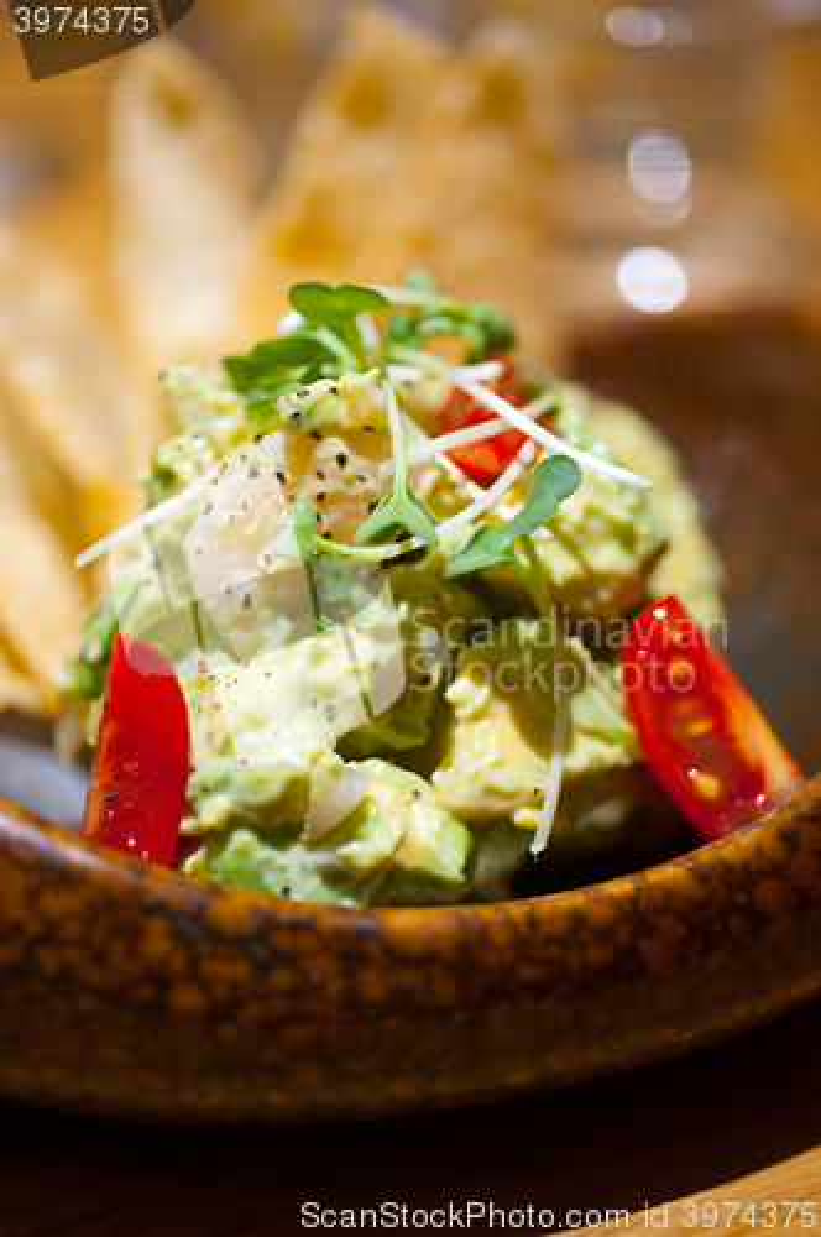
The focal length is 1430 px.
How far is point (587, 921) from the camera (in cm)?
13.3
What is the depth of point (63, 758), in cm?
18.6
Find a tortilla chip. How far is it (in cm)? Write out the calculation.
Location: (480, 184)
Endpoints: (468, 300), (500, 21)
Apparent span = √((500 − 468)² + (300 − 21)²) = 281 px
Physical span ≈ 5.2 cm
Depth = focal length × physical span ÷ apparent span = 1430 × 5.2 ÷ 281 = 26.5 cm
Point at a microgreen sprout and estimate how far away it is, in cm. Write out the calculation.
Location: (537, 585)
Endpoints: (537, 466), (542, 847)
Apparent span = √((542 − 537)² + (847 − 466)²) = 381 px
Physical span ≈ 4.2 cm
Depth = focal length × physical span ÷ apparent span = 1430 × 4.2 ÷ 381 = 15.8 cm
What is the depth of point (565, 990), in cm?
13.1
